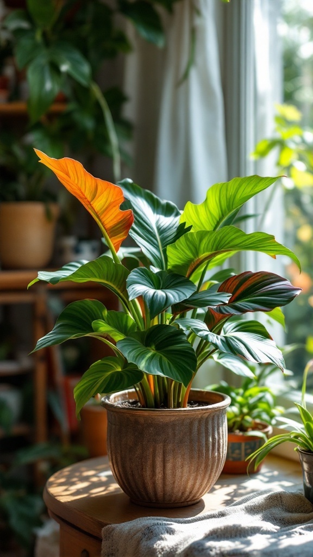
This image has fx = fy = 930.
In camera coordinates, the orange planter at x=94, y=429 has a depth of 2.06 m.
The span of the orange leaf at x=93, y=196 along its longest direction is 0.20 m.
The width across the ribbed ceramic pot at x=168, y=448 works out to 0.20 m.
